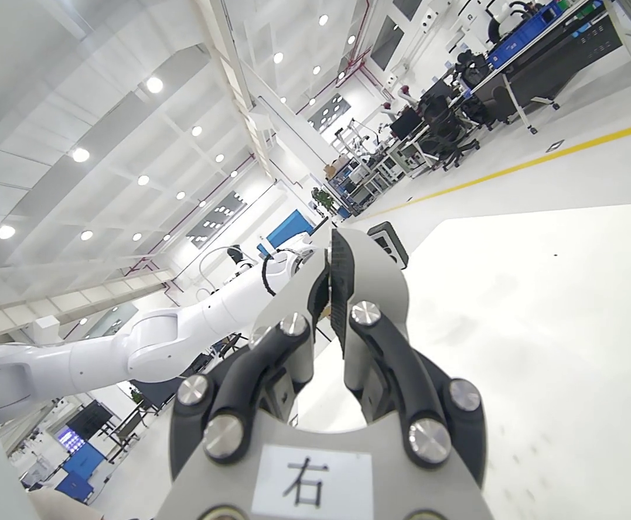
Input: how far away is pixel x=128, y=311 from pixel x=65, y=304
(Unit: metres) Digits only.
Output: 1.37
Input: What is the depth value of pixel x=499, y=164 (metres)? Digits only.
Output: 2.75
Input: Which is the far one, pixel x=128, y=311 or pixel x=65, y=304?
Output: pixel x=128, y=311
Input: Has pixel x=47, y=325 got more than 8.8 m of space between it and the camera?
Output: No
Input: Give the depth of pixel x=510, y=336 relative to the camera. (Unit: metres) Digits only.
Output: 0.33
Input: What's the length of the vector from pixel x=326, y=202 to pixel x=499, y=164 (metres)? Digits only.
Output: 3.92
